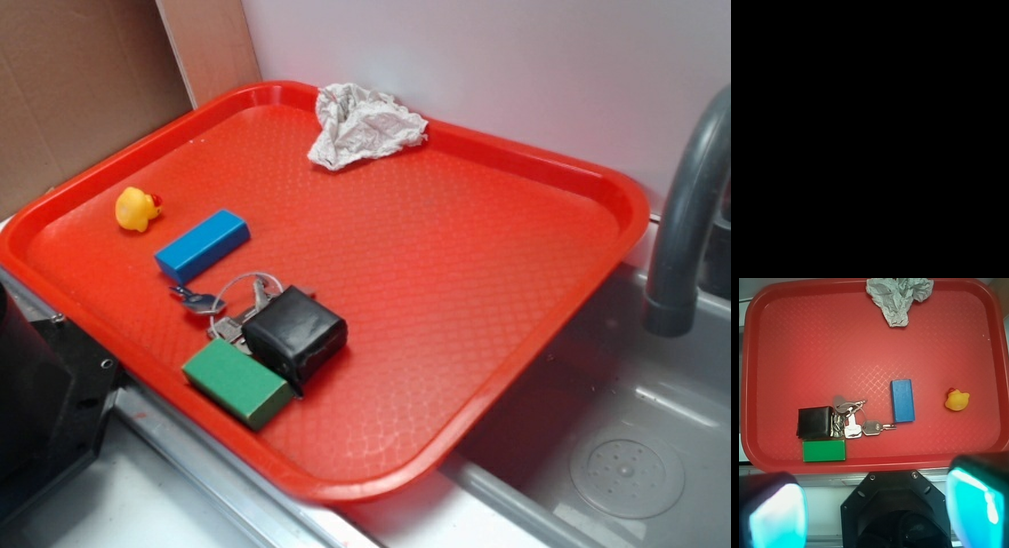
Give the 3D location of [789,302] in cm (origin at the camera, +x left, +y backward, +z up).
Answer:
(14.1, -31.4, 18.3)

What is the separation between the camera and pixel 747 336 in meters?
0.298

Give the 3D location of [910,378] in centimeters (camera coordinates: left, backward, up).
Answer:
(-5.7, -30.2, 5.4)

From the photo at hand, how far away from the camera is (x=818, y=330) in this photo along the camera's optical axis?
1.016 feet

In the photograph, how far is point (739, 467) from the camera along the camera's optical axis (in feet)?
0.959

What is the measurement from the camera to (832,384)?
11.86 inches

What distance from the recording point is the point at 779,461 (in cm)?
28.8

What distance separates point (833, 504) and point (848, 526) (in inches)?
1.70

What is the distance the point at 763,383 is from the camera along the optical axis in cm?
30.2

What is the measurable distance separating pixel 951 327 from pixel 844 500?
0.318 metres

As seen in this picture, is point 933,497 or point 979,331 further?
point 979,331

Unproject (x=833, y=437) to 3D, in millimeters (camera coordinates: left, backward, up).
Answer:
(60, -288, -35)

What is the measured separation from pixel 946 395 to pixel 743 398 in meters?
0.308

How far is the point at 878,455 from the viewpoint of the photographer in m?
0.291

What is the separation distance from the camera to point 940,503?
0.259 metres

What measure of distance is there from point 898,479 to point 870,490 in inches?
1.62

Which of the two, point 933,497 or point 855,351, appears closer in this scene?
point 933,497

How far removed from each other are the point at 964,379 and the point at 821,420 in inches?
8.98

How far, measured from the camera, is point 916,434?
29.4 cm

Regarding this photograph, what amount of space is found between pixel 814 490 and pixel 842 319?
26.9 cm
